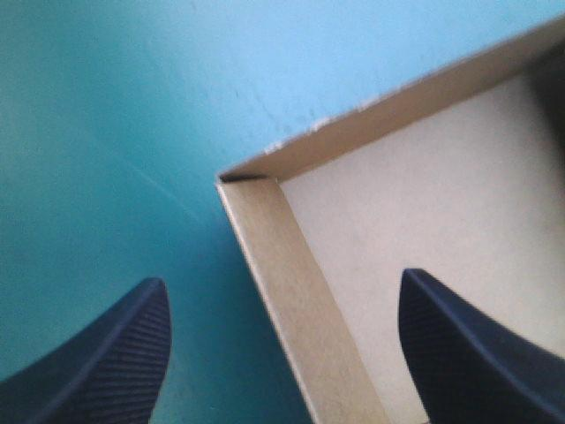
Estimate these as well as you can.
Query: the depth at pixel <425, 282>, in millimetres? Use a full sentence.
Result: Pixel <425, 282> sits 106 millimetres from the camera.
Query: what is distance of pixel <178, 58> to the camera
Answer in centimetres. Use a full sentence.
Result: In camera coordinates, pixel <178, 58> has a depth of 29.3 centimetres.
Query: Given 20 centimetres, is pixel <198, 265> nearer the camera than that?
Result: No
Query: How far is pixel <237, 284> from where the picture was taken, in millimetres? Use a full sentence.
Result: Pixel <237, 284> lies at roughly 293 millimetres from the camera.
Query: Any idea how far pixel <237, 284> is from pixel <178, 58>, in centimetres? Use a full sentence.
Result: Going straight from pixel <237, 284> to pixel <178, 58> covers 15.6 centimetres.
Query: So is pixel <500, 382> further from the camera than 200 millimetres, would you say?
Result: No
